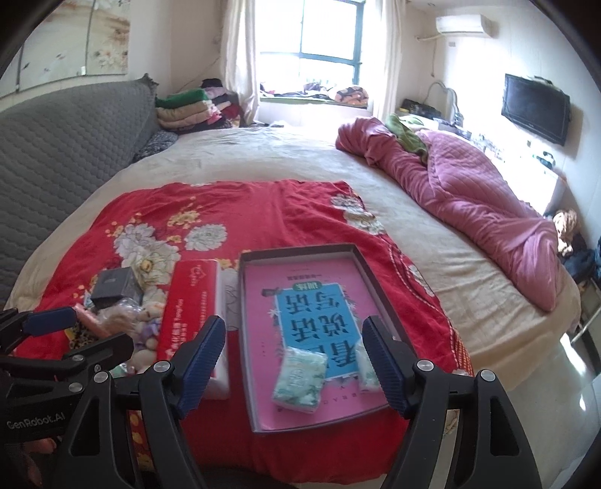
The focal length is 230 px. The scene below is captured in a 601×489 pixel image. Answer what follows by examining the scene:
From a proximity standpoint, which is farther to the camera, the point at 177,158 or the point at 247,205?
the point at 177,158

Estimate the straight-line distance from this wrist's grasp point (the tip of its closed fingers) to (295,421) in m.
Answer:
0.185

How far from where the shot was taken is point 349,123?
3.332 feet

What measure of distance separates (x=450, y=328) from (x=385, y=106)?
9.813 ft

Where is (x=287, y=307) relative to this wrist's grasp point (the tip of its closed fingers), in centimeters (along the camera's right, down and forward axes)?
(-1.4, 4.2, 23.4)

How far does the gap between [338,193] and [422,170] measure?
15.59 inches

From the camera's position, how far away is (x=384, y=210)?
653mm

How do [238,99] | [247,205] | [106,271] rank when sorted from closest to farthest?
1. [106,271]
2. [247,205]
3. [238,99]

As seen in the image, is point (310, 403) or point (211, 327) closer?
point (211, 327)

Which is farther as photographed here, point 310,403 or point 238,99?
point 238,99

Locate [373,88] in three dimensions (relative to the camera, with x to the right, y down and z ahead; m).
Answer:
(1.021, -2.225, 2.338)

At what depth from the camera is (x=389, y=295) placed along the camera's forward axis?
38.4 centimetres

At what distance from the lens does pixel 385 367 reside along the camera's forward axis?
0.282ft

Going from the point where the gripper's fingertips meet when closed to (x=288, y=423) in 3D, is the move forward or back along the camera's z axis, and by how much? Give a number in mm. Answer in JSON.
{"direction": "forward", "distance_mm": 94}

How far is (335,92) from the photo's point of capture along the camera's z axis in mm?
2395

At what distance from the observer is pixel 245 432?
0.219 metres

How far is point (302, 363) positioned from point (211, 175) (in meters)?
0.767

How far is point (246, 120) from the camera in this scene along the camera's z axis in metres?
2.213

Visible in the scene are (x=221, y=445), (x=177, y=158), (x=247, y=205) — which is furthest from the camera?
(x=177, y=158)

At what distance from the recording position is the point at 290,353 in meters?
0.276

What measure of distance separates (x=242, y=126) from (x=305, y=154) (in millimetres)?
1577

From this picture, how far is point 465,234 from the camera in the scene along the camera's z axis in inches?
22.48

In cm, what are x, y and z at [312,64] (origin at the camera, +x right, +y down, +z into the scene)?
(24.8, -288.6, 258.6)

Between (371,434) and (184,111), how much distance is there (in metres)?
2.124

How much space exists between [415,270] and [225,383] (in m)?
0.398

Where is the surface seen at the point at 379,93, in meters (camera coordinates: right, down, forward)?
(1.064, -2.080, 2.264)

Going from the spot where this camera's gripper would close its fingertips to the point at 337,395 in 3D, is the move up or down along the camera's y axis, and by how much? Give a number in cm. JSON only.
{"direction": "down", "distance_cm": 13.7}
